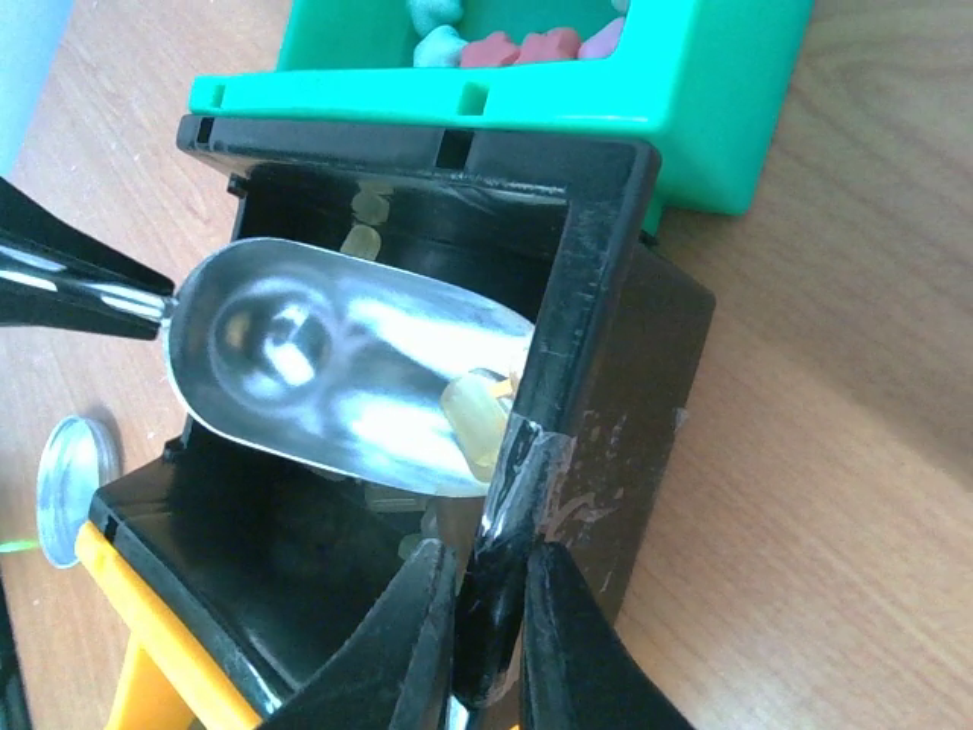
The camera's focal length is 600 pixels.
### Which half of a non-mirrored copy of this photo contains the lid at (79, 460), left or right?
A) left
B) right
A)

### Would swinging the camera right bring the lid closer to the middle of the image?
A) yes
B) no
B)

